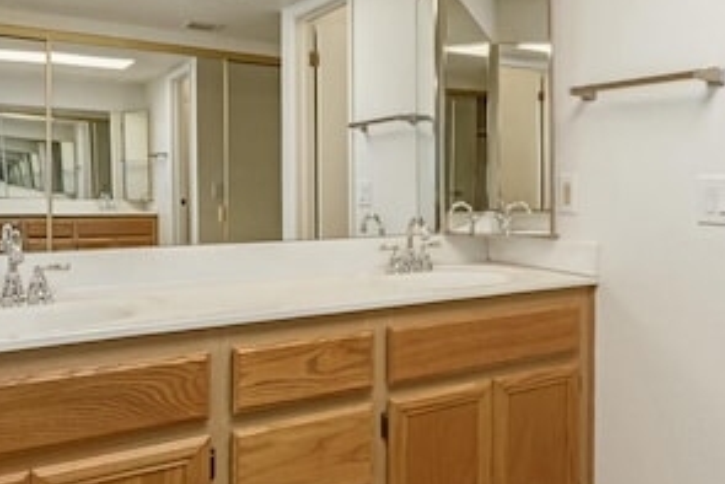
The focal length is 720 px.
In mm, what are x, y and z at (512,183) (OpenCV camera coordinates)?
(550, -216, 2569)

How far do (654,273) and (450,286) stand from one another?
2.05 feet

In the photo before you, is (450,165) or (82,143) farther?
(450,165)

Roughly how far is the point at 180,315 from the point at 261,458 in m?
0.40

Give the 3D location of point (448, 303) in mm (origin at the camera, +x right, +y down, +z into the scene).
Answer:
(252, 170, 2058)

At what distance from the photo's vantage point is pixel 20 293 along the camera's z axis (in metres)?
2.02

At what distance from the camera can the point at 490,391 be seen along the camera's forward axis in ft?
7.04

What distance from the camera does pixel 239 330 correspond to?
1816 millimetres

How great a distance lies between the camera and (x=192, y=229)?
233 cm

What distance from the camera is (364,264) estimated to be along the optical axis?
2597mm

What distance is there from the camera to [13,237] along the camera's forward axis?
211cm

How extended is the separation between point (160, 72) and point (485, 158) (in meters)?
1.13

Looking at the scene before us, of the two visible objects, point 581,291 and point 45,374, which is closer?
point 45,374

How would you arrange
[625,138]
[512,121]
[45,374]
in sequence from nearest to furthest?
[45,374] → [625,138] → [512,121]

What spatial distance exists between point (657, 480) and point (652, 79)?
46.9 inches

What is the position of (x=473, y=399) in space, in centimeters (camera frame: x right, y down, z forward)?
(33, 45, 212)

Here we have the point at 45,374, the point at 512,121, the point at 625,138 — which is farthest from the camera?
the point at 512,121

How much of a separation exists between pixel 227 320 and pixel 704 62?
1420 millimetres

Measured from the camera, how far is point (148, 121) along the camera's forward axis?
2279 mm

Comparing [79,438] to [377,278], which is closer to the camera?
[79,438]

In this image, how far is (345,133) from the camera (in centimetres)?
254

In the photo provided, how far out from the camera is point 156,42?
89.9 inches

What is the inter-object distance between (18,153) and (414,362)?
1200 mm
